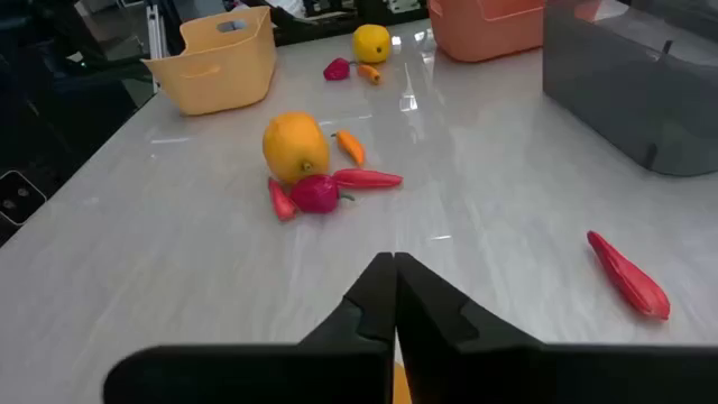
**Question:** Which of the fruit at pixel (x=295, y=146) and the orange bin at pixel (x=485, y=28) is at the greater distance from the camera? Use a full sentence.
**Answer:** Between the fruit at pixel (x=295, y=146) and the orange bin at pixel (x=485, y=28), the object deeper in the scene is the orange bin.

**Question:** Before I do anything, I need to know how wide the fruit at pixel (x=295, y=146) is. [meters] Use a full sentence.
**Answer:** The fruit at pixel (x=295, y=146) is roughly 0.050 meters across.

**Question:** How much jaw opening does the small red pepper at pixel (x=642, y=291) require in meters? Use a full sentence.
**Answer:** The estimated width of the small red pepper at pixel (x=642, y=291) is 0.015 meters.

